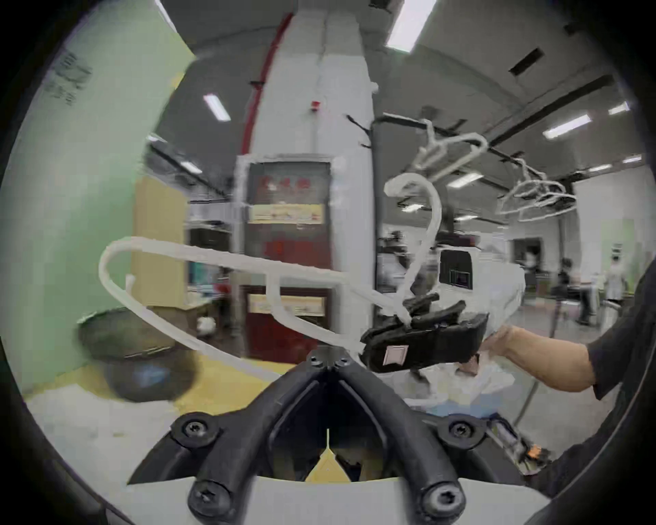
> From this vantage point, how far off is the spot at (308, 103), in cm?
Approx. 133.5 cm.
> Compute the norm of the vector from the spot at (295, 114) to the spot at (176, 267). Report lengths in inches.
Approx. 58.2 in.
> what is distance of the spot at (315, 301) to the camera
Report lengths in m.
Approx. 1.156 m.
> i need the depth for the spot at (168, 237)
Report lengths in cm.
Approx. 70.0 cm.
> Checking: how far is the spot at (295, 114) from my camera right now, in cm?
Approx. 133.2 cm.
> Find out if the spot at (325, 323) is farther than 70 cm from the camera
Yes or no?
Yes.
